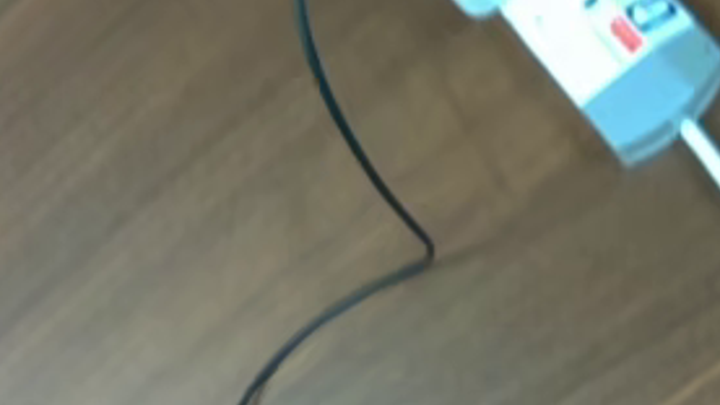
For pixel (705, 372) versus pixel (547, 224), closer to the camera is pixel (705, 372).
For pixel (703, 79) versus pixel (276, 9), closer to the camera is pixel (703, 79).
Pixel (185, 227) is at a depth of 20.2 in.
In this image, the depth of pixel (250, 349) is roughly 18.3 in.
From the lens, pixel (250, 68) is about 20.6 in away.
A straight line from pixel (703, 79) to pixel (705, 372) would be 5.0 in long.
